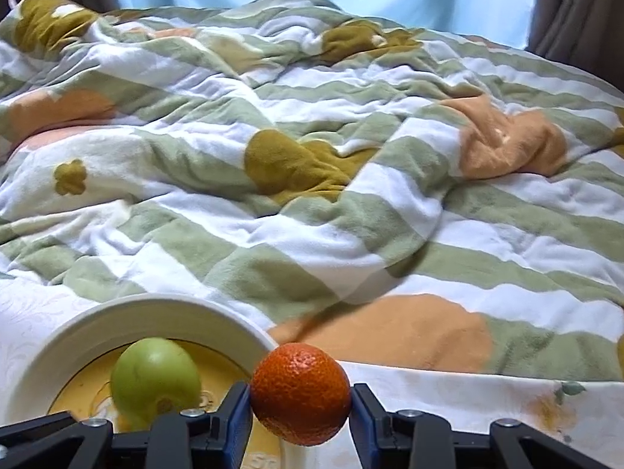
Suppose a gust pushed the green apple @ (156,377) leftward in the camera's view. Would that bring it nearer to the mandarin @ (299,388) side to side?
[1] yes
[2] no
[2] no
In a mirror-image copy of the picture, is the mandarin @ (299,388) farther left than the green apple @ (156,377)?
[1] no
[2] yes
[2] yes
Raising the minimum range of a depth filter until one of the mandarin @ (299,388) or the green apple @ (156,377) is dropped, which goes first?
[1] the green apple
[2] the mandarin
[2] the mandarin
